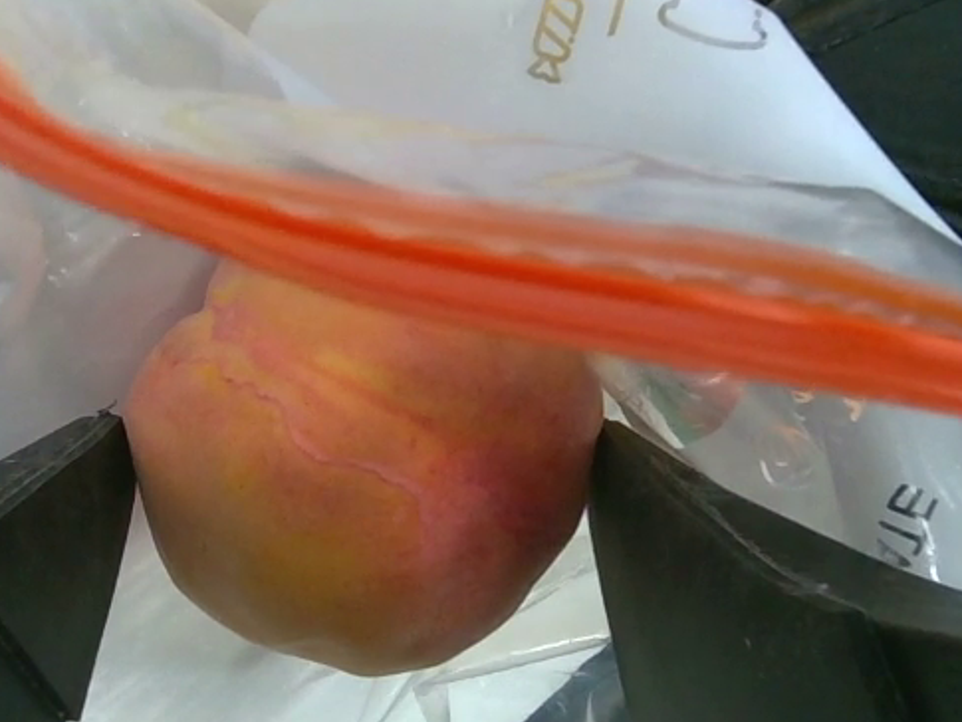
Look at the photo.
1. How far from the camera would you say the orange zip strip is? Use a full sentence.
The camera sees the orange zip strip at a depth of 12.0 cm.
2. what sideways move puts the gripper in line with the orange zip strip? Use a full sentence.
Lining my fingers up with the orange zip strip takes a sideways move of 1.9 cm to the right.
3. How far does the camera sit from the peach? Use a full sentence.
In camera coordinates, the peach has a depth of 11.4 cm.
